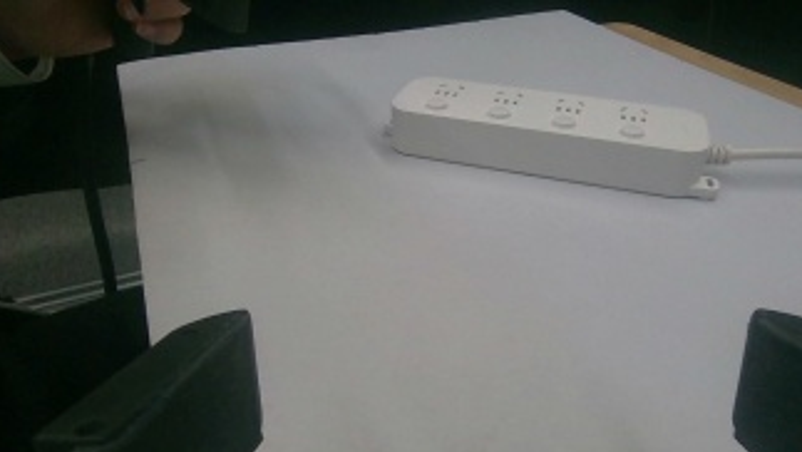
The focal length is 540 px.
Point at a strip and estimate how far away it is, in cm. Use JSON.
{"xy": [552, 130], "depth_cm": 32.9}
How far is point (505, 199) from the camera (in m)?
0.32
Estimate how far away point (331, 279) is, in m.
0.26
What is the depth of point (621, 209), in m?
0.32
